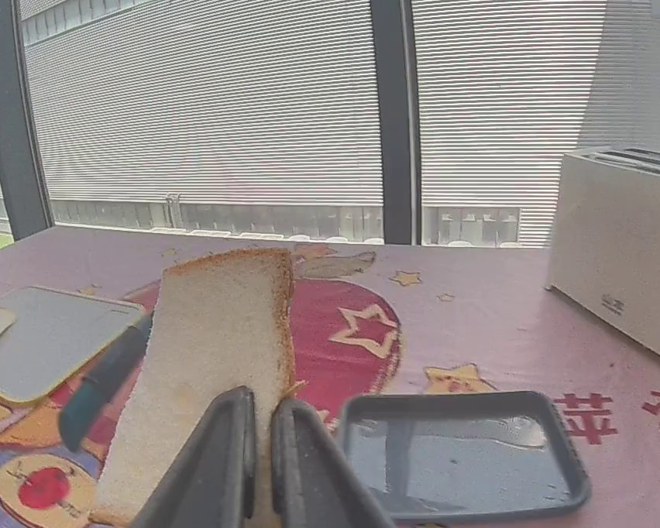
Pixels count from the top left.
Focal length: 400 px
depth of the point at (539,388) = 30 centimetres
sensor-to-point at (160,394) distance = 9 centimetres
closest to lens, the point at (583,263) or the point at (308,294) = The point at (583,263)
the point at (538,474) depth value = 22 centimetres
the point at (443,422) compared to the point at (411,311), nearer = The point at (443,422)
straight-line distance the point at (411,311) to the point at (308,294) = 11 centimetres
